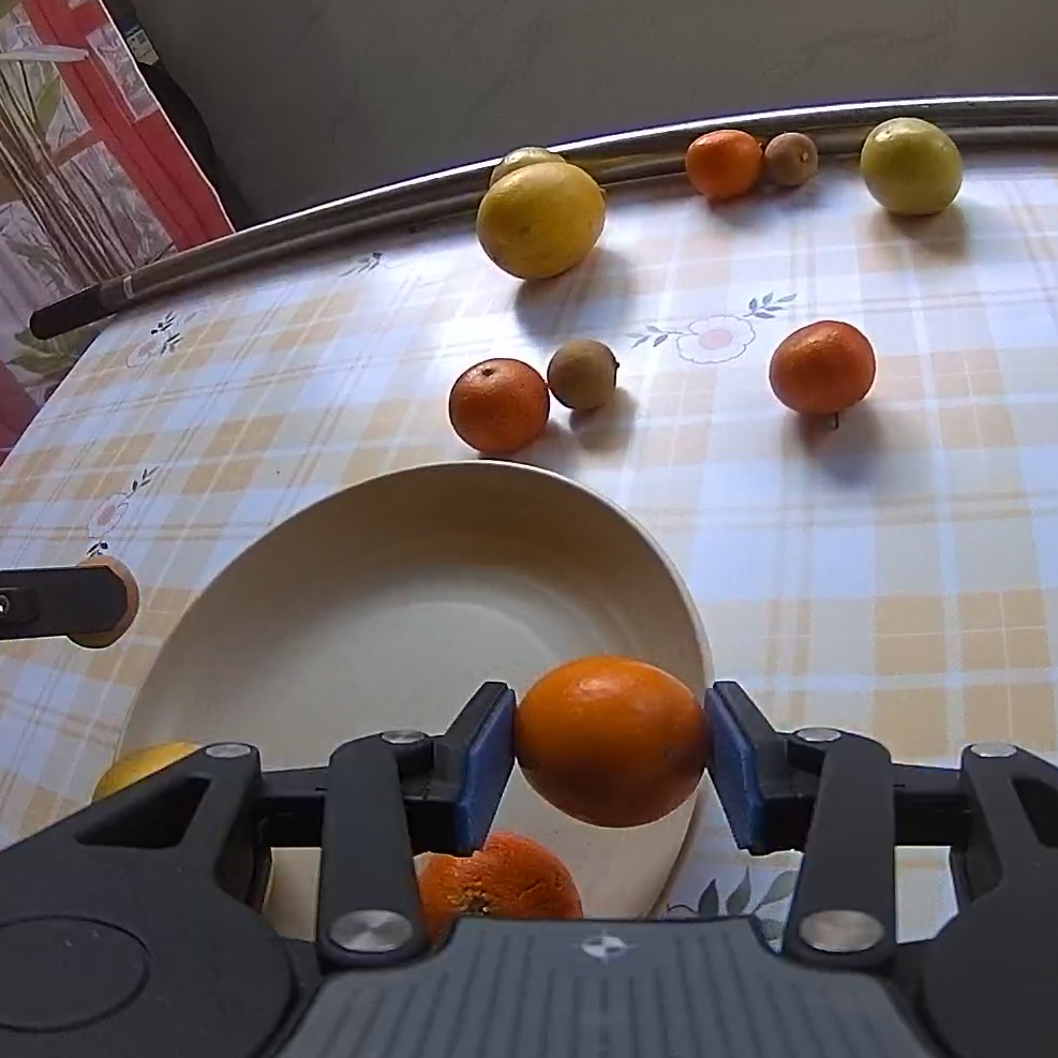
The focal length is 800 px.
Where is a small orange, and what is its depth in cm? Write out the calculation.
Position in the image: (500, 403)
Endpoints: (448, 406), (549, 406)
Apparent size = 549 - 448 = 101 px
Actual size ≈ 3.8 cm
Distance from the camera = focal length * actual size / apparent size = 800 * 3.8 / 101 = 30.1 cm
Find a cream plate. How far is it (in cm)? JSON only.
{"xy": [422, 582], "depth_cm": 26.6}
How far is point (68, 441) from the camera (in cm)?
44.8
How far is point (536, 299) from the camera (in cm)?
37.1
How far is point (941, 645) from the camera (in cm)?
20.2
